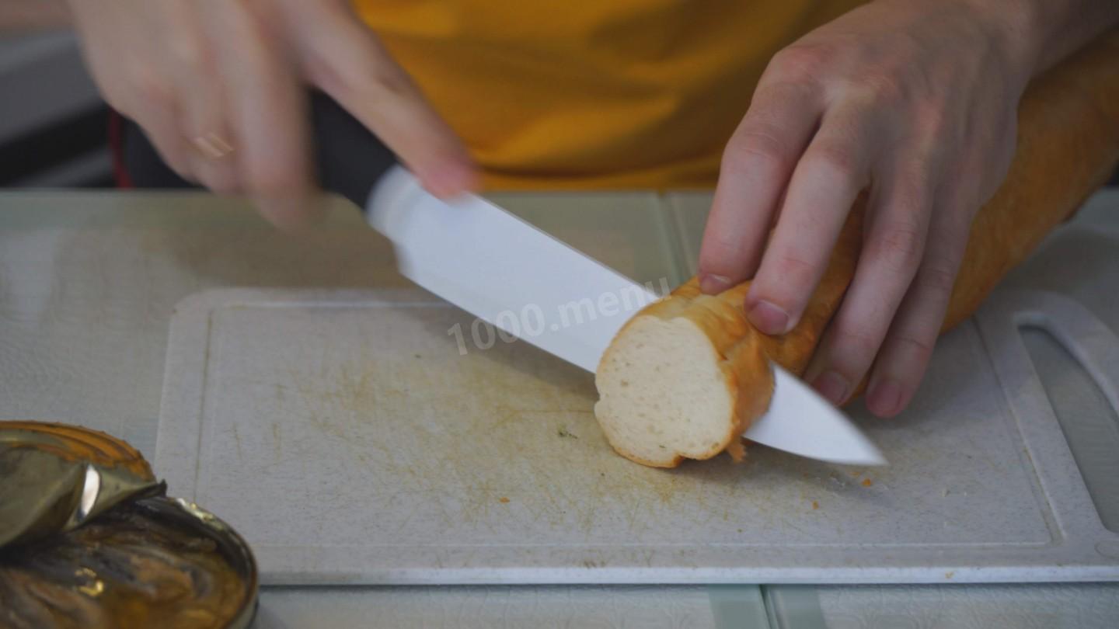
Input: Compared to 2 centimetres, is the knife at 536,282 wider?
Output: Yes
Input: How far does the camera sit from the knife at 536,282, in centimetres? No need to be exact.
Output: 57 centimetres
